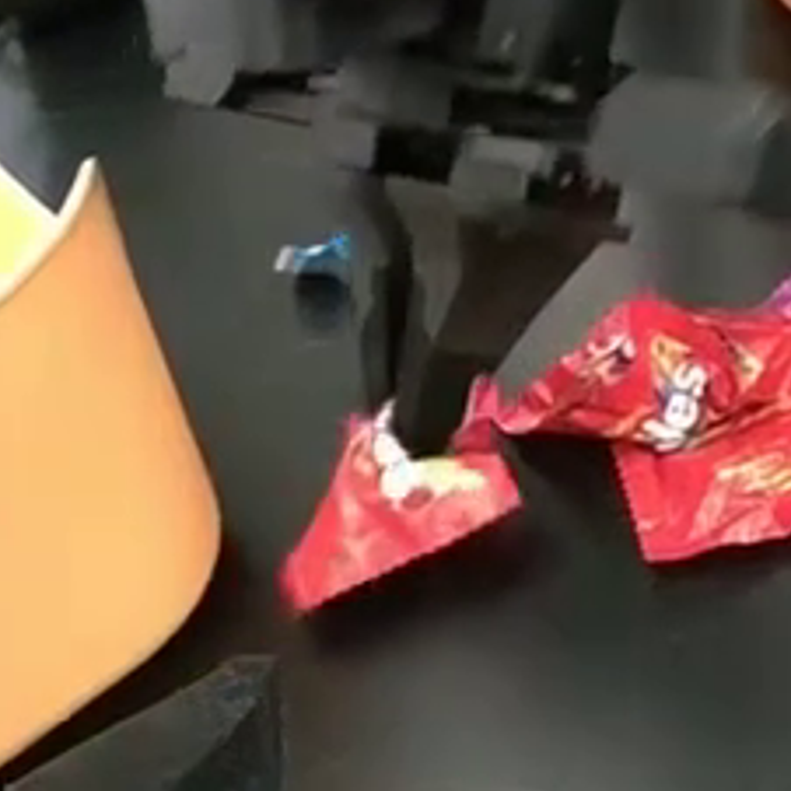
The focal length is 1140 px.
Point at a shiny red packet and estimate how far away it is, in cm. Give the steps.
Pixel: (411, 505)
Edge pixels: (346, 422), (411, 562)
Size in the image = √((411 − 346)² + (562 − 422)²) = 154 px
Real size ≈ 4.1 cm
Depth = focal length × real size / size in the image = 1140 × 4.1 / 154 = 30.4 cm
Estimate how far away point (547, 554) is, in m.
0.29
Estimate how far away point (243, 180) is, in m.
0.46
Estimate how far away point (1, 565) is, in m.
0.24
